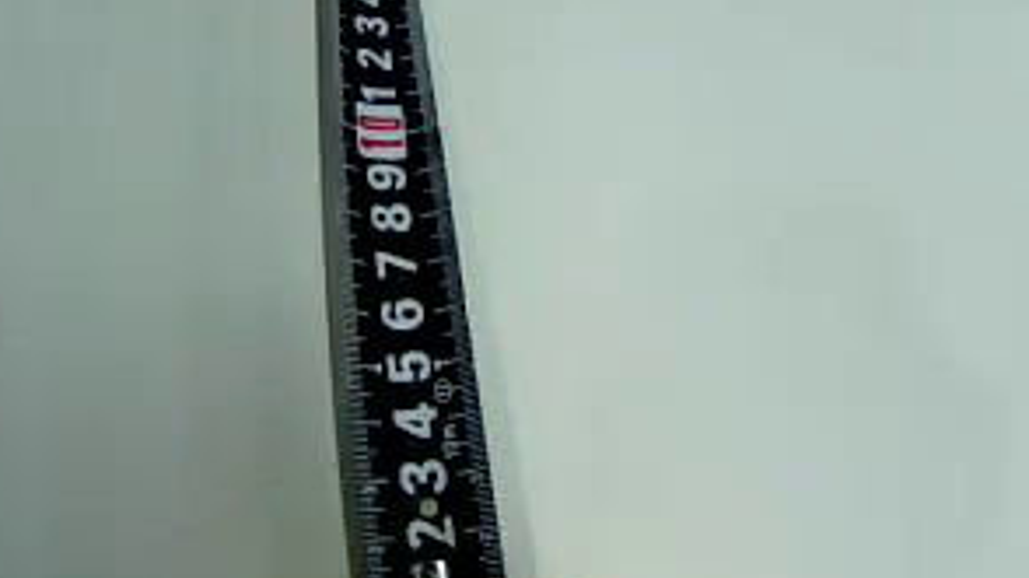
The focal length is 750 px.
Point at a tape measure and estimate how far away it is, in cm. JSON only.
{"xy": [407, 394], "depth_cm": 13.3}
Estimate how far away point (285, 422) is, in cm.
14.2
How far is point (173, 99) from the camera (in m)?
0.172
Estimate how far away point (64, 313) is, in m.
0.152
